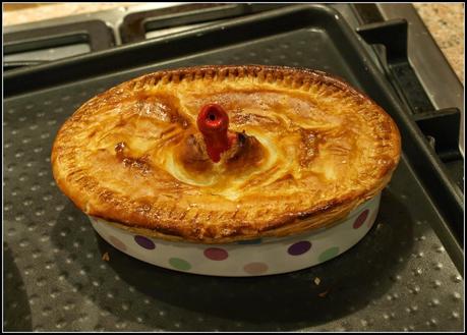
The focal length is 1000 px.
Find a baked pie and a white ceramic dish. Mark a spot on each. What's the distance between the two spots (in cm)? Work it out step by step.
Baked pie: pixel (226, 154), depth ≈ 76.3 cm
White ceramic dish: pixel (246, 250), depth ≈ 74.7 cm
Gap in the image plane ≈ 7.4 cm
Depth gap = 76.3 − 74.7 = 1.6 cm
Straight-line distance = √(gap in the image plane² + depth gap²) = √(7.4² + 1.6²) = 7.6 cm
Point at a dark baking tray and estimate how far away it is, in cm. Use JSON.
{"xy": [194, 302], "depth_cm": 76.8}
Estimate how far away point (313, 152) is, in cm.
76.9
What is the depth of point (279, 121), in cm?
80.4
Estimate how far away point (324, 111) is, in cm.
80.8
